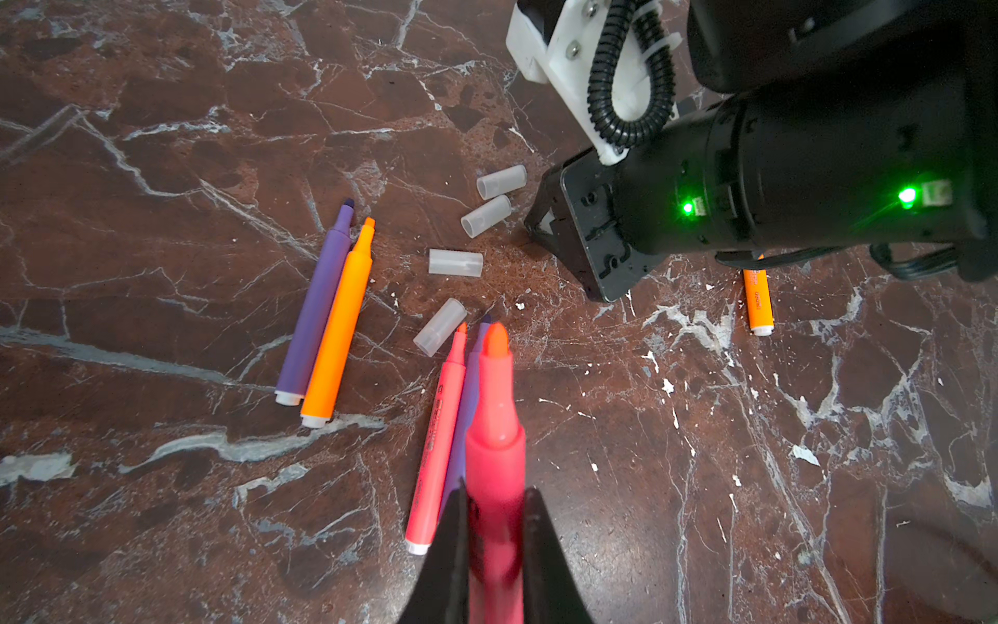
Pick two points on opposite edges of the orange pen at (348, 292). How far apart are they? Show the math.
Physical size ~ 12.3 cm
Opposite edges: (312, 427), (369, 218)
Size in pixels = sqrt((369 - 312)**2 + (427 - 218)**2) = 217 px
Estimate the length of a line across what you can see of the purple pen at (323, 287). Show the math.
Physical size ~ 12.2 cm
Opposite edges: (286, 405), (351, 199)
Size in pixels = sqrt((351 - 286)**2 + (405 - 199)**2) = 216 px
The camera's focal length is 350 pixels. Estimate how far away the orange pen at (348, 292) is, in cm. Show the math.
Depth = focal length * physical size / size in pixels = 350 * 12.3 / 217 = 19.8 cm
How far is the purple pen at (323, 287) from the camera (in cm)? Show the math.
Depth = focal length * physical size / size in pixels = 350 * 12.2 / 216 = 19.8 cm
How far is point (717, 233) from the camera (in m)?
0.137
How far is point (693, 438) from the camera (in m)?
0.261
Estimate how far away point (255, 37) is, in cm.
24.9
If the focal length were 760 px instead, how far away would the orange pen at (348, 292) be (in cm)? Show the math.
Depth = focal length * physical size / size in pixels = 760 * 12.3 / 217 = 43.1 cm
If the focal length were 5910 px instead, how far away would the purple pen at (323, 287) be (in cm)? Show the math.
Depth = focal length * physical size / size in pixels = 5910 * 12.2 / 216 = 333.8 cm
